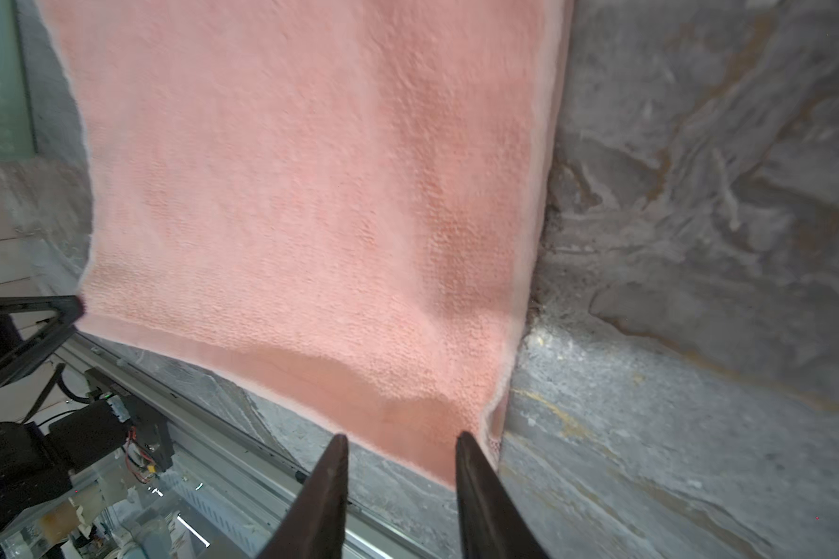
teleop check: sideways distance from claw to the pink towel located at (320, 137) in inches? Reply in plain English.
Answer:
For the fingers to line up with the pink towel, the hand should shift 1.2 inches to the left.
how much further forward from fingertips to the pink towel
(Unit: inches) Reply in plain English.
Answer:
The along-axis distance from the fingertips to the pink towel works out to 3.0 inches.
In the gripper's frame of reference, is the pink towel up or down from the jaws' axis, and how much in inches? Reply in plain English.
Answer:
To bring the jaws onto the pink towel vertically in the wrist view, the gripper should travel 2.9 inches up.
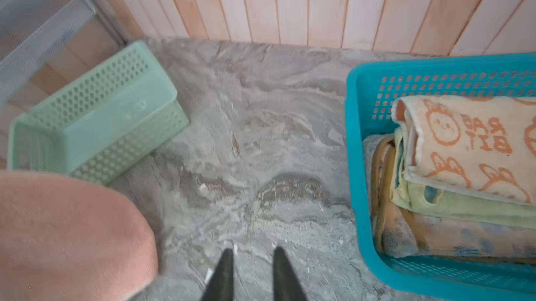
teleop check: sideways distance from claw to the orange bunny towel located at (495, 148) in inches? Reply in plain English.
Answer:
For the fingers to line up with the orange bunny towel located at (495, 148), the hand should shift 11.9 inches to the right.
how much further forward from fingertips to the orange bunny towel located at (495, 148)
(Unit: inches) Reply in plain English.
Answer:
The along-axis distance from the fingertips to the orange bunny towel located at (495, 148) works out to 6.6 inches.
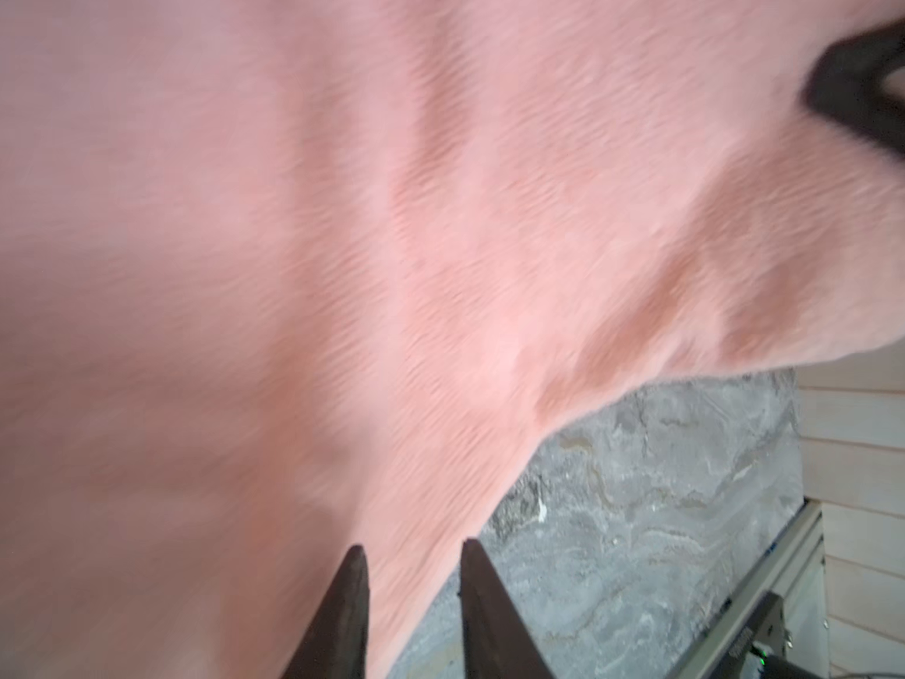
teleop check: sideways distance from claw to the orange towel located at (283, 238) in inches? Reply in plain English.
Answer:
For the fingers to line up with the orange towel, the hand should shift 1.2 inches to the left.
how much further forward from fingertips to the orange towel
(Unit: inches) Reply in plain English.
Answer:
The along-axis distance from the fingertips to the orange towel works out to 1.2 inches.
